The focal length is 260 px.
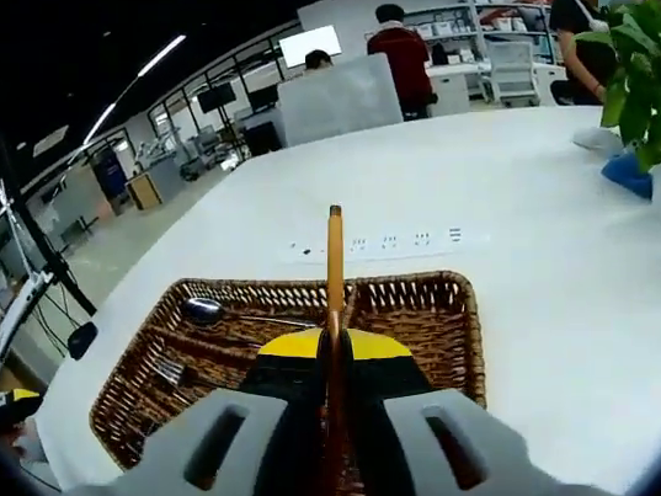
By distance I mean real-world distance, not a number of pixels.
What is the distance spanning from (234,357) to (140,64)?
5132 millimetres

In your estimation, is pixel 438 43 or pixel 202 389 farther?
pixel 438 43

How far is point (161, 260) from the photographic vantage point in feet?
1.650

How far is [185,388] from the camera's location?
0.225 meters

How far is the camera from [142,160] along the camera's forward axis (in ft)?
13.571

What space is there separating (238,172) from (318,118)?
35.4cm

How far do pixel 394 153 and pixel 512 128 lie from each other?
1.119 feet

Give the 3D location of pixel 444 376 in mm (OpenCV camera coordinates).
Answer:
(89, 103, 174)

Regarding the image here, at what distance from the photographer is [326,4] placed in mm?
3088

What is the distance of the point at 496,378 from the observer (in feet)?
0.527

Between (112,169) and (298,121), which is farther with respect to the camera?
(112,169)

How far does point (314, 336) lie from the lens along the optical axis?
0.358ft

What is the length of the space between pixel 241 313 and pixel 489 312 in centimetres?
27.0

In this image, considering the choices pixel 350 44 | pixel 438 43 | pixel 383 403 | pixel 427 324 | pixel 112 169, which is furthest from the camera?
pixel 112 169

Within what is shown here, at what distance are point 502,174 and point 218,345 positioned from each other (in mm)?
504

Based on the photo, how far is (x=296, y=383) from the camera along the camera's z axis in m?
0.076

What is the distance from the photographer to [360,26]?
3241 millimetres

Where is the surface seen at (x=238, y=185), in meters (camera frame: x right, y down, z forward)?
(-0.277, -0.185, 0.734)

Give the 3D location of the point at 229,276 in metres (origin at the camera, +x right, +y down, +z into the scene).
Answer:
(-0.156, 0.046, 0.384)

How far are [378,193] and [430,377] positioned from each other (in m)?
0.333

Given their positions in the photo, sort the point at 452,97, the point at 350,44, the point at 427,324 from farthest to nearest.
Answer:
the point at 350,44 > the point at 452,97 > the point at 427,324

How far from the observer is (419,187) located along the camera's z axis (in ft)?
1.396

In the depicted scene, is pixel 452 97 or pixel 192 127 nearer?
pixel 452 97
